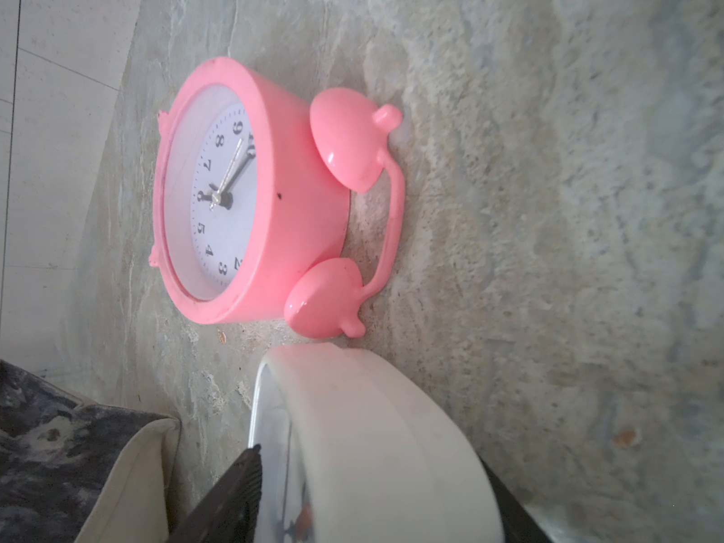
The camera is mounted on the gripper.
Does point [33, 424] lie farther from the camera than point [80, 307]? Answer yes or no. No.
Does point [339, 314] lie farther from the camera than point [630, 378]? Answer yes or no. Yes.
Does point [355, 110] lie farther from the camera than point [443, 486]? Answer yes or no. Yes.
